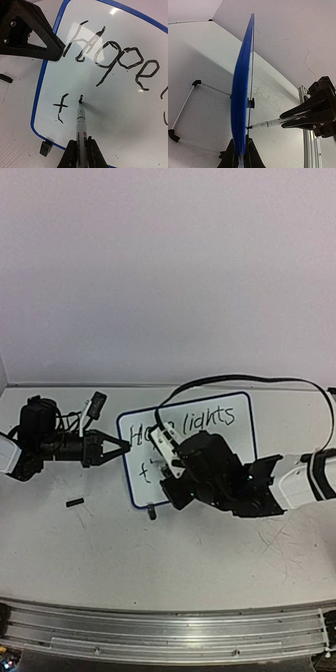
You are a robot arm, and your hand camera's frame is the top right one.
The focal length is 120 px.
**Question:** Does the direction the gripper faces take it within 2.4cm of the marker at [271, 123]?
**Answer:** no

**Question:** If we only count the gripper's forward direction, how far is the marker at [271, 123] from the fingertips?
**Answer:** about 54mm

